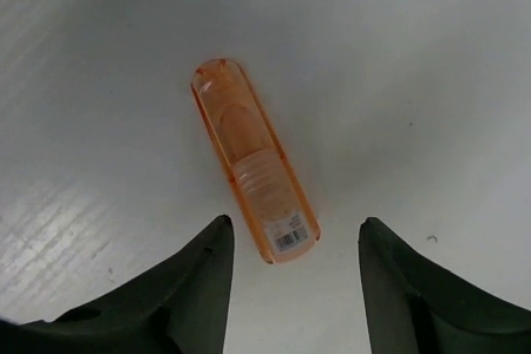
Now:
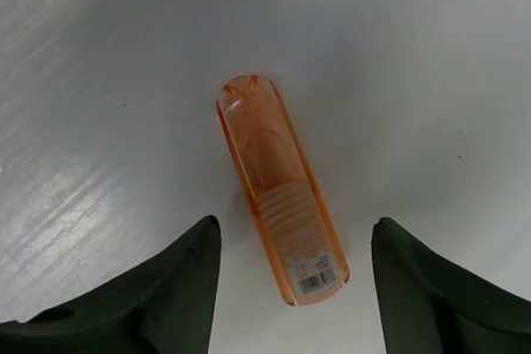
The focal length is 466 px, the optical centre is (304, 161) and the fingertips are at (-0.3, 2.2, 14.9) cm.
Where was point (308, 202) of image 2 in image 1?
[277, 168]
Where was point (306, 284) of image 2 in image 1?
[281, 243]
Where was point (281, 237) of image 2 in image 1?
[256, 201]
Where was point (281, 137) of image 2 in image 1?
[250, 111]
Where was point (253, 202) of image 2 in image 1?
[229, 170]
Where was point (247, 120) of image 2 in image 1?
[218, 98]
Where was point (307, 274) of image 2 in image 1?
[282, 233]
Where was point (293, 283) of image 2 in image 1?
[270, 243]
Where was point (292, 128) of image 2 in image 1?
[258, 103]
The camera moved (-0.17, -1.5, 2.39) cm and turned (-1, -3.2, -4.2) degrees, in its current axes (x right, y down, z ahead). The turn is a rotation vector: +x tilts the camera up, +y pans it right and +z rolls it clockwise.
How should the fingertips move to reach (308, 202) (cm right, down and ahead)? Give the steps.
Same point in image 1: (277, 168)
Lens distortion: small
With the camera's turn undone = (277, 168) rotated by (1, 3.2, 4.2) degrees = (303, 159)
Disparity in y = 159 - 202 = -43 px
Pixels from centre = 159 - 161 = -2 px
Depth = (focal length * move down - pixels from centre * move ahead) / disparity = (466 * (-1.5) - (-2) * 2.39) / (-43) = (-699 - (-4.78)) / (-43) = -694.22 / (-43) = 16.1 cm
Right of the camera = (x - centre x) * depth / focal length = (308 - 304) * 16.1 / 466 = 0.1 cm
Down from the camera = (y - centre y) * depth / focal length = (202 - 161) * 16.1 / 466 = 1.4 cm
Offset = (right, down, depth) - fingertips = (0.1, 1.4, 16.1) - (-0.3, 2.2, 14.9) = (0.4, -0.8, 1.2) cm
If I closed now, would that point be between the fingertips? maybe
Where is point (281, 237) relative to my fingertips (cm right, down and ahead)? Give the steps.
Same point in image 1: (256, 201)
Lens distortion: small
With the camera's turn undone = (256, 201) rotated by (1, 3.2, 4.2) degrees = (280, 190)
Disparity in y = 190 - 237 = -47 px
Pixels from centre = 190 - 161 = 29 px
Depth = (focal length * move down - pixels from centre * move ahead) / disparity = (466 * (-1.5) - 29 * 2.39) / (-47) = (-699 - 69.31) / (-47) = -768.31 / (-47) = 16.3 cm
Right of the camera = (x - centre x) * depth / focal length = (281 - 304) * 16.3 / 466 = -0.8 cm
Down from the camera = (y - centre y) * depth / focal length = (237 - 161) * 16.3 / 466 = 2.7 cm
Offset = (right, down, depth) - fingertips = (-0.8, 2.7, 16.3) - (-0.3, 2.2, 14.9) = (-0.5, 0.5, 1.4) cm
If I closed now, would that point be between the fingertips? maybe
